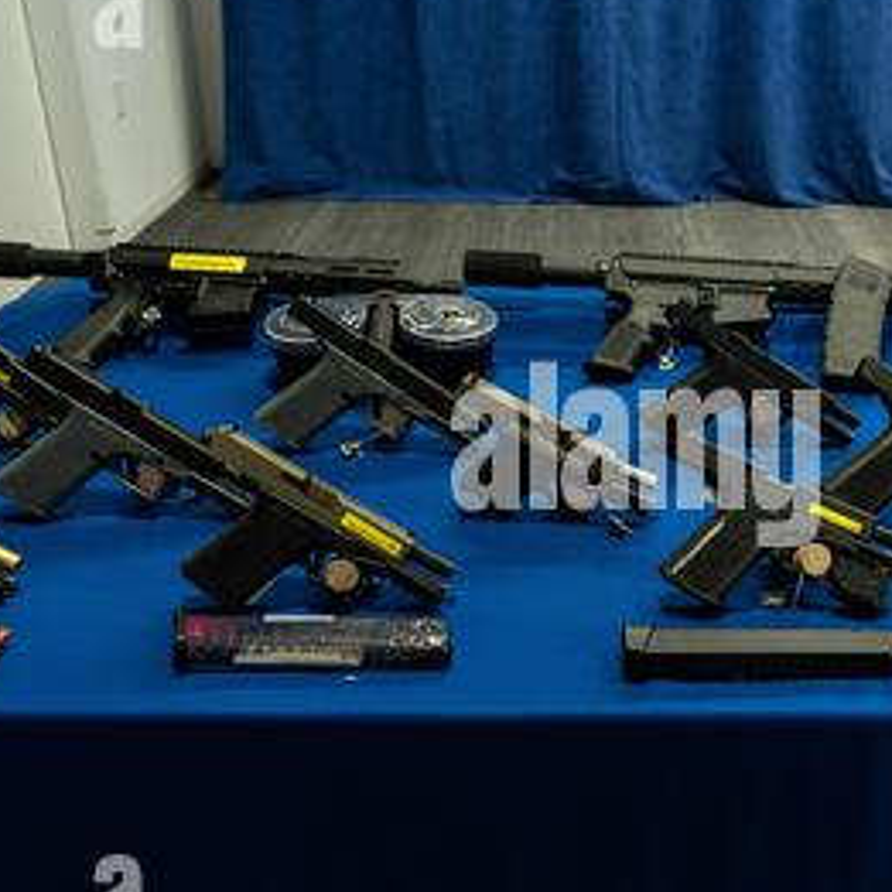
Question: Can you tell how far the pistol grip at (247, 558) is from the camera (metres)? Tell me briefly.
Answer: 1.28 metres from the camera.

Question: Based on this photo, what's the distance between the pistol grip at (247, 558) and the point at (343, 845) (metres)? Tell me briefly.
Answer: Straight line: 0.24 metres.

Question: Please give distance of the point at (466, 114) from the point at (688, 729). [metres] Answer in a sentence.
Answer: I'd say 2.31 metres.

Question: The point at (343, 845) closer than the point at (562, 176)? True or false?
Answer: True

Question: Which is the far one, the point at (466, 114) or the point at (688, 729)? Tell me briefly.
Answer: the point at (466, 114)

